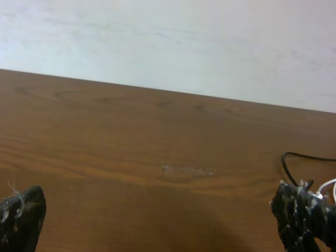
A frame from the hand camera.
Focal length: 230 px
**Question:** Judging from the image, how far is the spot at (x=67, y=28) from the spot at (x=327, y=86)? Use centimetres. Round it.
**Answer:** 68 cm.

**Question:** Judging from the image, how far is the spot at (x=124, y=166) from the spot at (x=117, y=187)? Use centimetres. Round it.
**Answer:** 4 cm.

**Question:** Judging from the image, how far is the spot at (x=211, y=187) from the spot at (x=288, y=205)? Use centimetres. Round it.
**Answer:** 26 cm.

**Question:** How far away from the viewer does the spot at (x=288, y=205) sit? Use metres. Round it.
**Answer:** 0.09 m.

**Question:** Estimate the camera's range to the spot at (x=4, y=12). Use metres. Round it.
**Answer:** 0.51 m.

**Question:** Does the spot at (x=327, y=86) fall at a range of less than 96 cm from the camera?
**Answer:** Yep.

